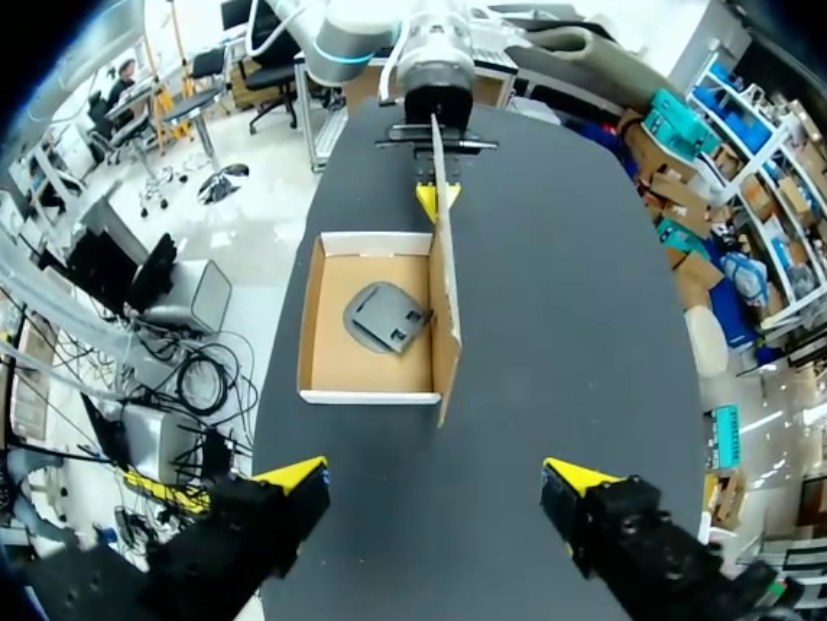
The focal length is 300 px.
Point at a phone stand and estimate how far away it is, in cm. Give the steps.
Pixel: (386, 316)
Endpoints: (363, 345), (404, 292)
Apparent span = √((404 - 363)² + (345 - 292)²) = 67 px
True span ≈ 7.8 cm
Distance = focal length × true span / apparent span = 300 × 7.8 / 67 = 34.9 cm
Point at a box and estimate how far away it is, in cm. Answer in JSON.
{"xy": [369, 397], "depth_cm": 29.1}
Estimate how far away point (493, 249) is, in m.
0.415
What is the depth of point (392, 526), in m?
0.280
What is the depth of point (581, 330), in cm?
39.1
